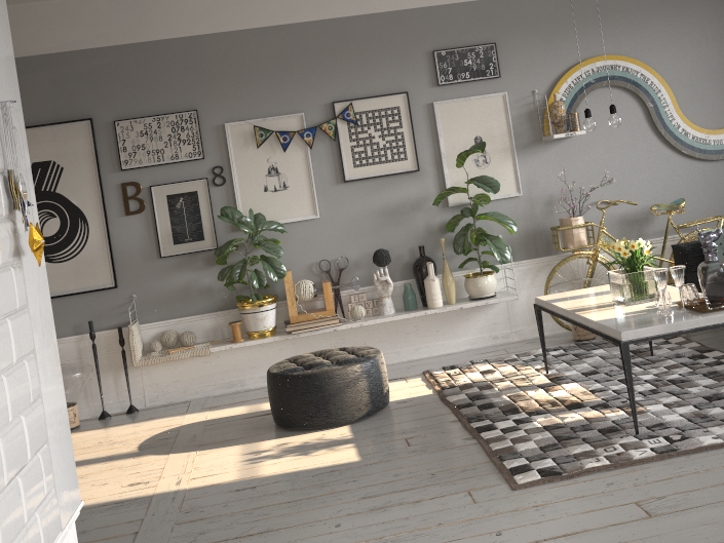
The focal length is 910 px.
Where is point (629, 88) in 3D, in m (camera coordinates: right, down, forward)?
(2.08, -1.42, 6.89)

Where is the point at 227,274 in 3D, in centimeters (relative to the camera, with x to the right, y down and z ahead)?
(-93, 2, 641)

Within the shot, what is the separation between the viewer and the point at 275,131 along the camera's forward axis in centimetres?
665

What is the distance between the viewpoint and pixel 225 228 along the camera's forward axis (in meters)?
6.73

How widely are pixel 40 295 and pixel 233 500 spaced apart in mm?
2110

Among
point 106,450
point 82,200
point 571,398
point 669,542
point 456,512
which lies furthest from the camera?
point 82,200

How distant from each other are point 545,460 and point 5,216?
2.68 metres

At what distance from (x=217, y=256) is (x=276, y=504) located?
253 cm

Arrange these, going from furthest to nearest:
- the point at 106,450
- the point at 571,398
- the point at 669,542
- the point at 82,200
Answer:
the point at 82,200, the point at 106,450, the point at 571,398, the point at 669,542

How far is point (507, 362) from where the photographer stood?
6228mm

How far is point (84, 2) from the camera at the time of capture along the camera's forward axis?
649cm

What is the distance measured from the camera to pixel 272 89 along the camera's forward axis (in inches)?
263

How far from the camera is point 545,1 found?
6802mm

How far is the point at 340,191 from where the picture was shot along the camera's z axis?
267 inches

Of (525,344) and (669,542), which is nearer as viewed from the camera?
(669,542)

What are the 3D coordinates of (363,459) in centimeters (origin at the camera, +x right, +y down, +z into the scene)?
(1, 94, 472)

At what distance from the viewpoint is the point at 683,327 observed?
169 inches

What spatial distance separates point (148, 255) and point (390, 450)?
2743 mm

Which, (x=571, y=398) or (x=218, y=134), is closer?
(x=571, y=398)

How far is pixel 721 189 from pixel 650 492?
13.4 feet

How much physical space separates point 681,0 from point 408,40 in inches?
87.4

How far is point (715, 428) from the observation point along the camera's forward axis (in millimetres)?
4214

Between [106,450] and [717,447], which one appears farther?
[106,450]
